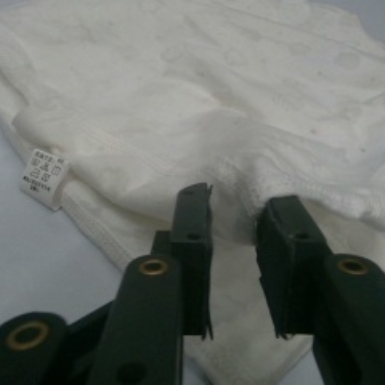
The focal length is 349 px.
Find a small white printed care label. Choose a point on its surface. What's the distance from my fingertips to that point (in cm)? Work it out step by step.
Where the fingertips would meet: at (229, 212), depth ≈ 11.2 cm
Small white printed care label: at (45, 177), depth ≈ 14.2 cm
Forward = object depth − fingertip depth = 14.2 − 11.2 = 3.0 cm
Right of the fingertips ≈ -7.3 cm
Down from the fingertips ≈ -1.3 cm
Total distance = √(forward² + right² + down²) = √(3.0² + (-7.3)² + (-1.3)²) = 8.0 cm
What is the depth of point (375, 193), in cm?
11.8
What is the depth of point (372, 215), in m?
0.111
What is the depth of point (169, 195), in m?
0.116
